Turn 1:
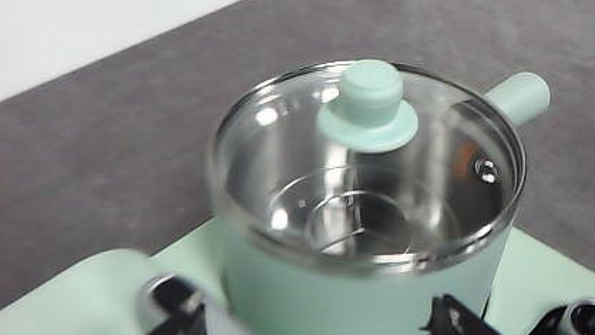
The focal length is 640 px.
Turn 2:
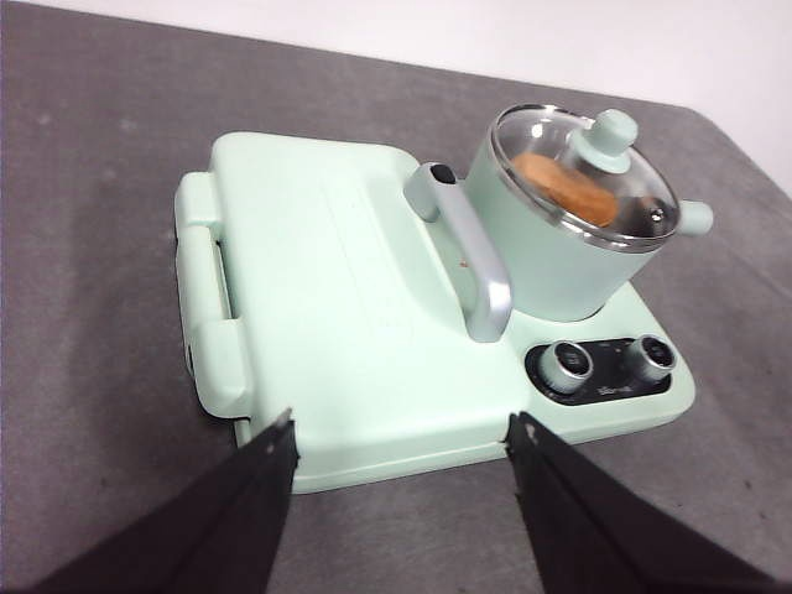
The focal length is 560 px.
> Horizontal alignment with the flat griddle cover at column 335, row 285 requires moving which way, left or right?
left
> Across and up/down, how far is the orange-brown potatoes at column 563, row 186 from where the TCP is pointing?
115 millimetres to the right, 3 millimetres up
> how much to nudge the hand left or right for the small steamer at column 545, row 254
96 millimetres to the right
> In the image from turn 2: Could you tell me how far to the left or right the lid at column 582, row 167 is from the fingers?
127 millimetres to the right
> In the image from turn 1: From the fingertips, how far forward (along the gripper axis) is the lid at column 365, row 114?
~184 millimetres
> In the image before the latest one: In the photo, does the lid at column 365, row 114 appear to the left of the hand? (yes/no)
no
